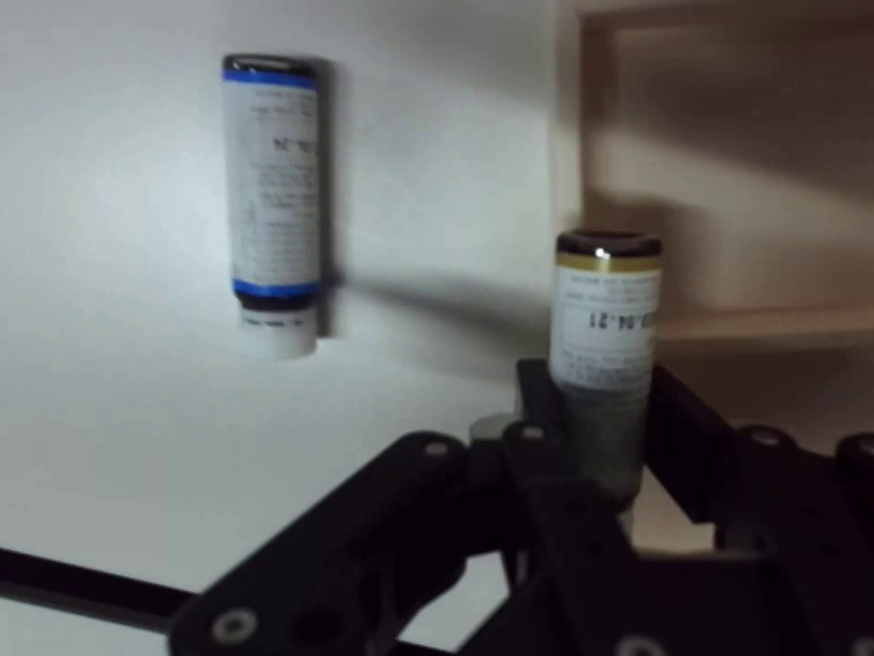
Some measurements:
Q: Would the blue-banded bottle at x=271, y=183 mostly fit inside a crop of the image's right half?
A: no
Q: In a NumPy image array indexed as img[row, col] with row 0 at the top, is the row index of the blue-banded bottle at x=271, y=183 smaller than that of the gold-banded bottle at x=607, y=319?
A: yes
Q: If x-coordinates increased from the right edge toward the left edge, would the gold-banded bottle at x=607, y=319 have a higher x-coordinate than the blue-banded bottle at x=271, y=183?
A: no
